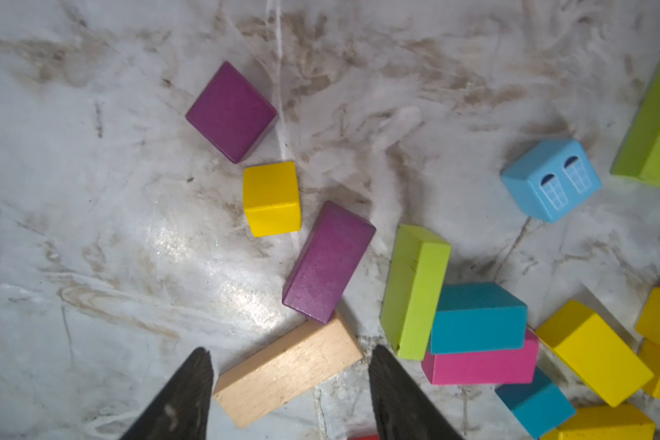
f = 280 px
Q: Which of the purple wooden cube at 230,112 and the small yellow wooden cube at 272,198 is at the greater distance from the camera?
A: The small yellow wooden cube.
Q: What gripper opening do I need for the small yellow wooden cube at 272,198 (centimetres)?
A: 2.9 cm.
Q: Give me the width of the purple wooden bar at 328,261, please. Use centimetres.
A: 3.0 cm.
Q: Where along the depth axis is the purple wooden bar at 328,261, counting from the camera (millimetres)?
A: 149 mm.
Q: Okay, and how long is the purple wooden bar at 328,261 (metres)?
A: 0.060 m.
